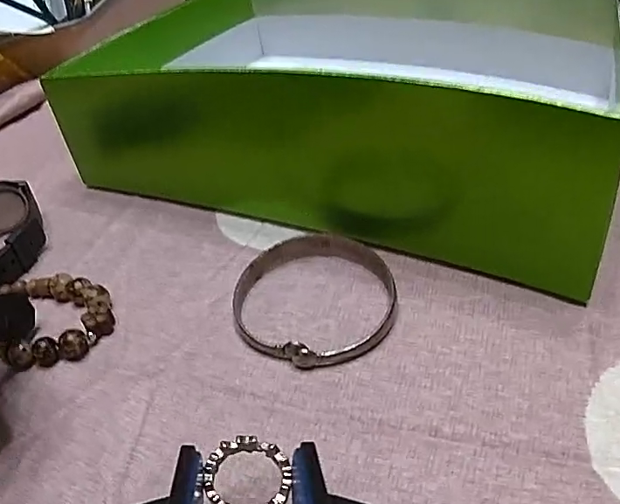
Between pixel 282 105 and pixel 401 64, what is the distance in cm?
21.0

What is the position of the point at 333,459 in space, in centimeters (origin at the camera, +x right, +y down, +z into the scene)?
(0.8, 6.0, 14.7)

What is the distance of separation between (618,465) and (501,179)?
9.7 cm

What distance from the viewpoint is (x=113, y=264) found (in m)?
0.236

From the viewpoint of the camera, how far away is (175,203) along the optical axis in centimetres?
26.8

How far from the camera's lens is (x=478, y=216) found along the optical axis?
0.183 m

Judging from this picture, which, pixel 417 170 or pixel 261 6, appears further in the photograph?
pixel 261 6

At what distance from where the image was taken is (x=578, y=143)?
0.146m

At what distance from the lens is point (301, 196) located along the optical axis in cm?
22.2

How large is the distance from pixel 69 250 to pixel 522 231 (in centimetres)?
20.7

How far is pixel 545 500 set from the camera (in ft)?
0.416

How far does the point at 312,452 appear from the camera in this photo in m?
0.113

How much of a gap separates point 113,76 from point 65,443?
16.2 centimetres

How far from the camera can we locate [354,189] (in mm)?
205

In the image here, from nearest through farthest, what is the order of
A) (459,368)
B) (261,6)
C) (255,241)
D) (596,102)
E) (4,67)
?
(459,368)
(255,241)
(596,102)
(261,6)
(4,67)

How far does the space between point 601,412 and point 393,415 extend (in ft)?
0.222

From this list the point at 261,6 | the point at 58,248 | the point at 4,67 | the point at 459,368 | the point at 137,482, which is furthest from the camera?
the point at 4,67

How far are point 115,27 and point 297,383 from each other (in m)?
0.454

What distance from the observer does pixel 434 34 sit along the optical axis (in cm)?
34.5

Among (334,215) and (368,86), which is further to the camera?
(334,215)

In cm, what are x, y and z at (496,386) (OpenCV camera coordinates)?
(6.0, 4.1, 16.0)

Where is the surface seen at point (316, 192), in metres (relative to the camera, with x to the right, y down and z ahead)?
(0.003, -0.024, 0.216)
